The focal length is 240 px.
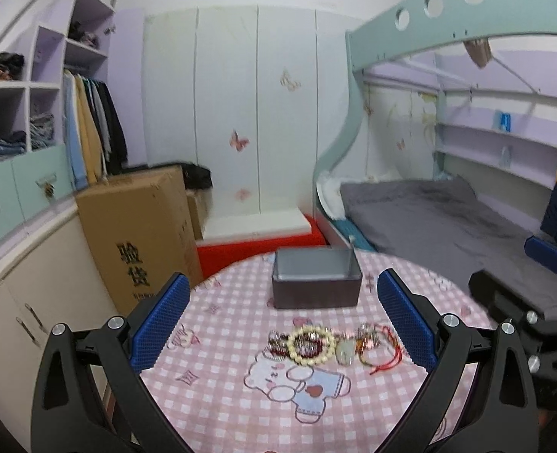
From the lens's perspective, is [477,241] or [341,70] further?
[341,70]

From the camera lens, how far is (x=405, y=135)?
152.2 centimetres

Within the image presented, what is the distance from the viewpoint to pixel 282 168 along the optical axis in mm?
1507

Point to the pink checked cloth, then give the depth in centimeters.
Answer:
(222, 402), 22.2 centimeters

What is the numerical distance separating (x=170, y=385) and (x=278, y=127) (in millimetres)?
1427

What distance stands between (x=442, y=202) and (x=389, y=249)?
662 millimetres

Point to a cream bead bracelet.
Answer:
[311, 344]

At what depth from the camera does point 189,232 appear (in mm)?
1070

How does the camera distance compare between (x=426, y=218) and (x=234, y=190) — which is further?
(x=234, y=190)

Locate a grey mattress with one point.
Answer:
[454, 223]

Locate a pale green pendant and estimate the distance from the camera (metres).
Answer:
[344, 353], 0.281 metres

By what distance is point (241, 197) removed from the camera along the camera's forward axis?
1.541 m

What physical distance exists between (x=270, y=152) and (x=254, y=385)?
1.375 m

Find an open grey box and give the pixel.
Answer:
(316,279)

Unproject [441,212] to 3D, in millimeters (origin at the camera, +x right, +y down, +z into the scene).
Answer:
(922, -60, 1106)

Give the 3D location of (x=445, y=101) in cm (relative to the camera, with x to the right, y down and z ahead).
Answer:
(139.6, -100.7, 139.8)

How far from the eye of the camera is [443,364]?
0.047 metres

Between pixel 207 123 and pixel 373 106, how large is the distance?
44.43 inches

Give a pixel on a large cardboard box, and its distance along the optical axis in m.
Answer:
[138,238], 0.805 m

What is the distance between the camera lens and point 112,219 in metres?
0.753

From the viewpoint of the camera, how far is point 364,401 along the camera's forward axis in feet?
0.695

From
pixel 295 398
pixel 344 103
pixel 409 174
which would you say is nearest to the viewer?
pixel 295 398

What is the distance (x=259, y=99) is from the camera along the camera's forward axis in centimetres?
129.3
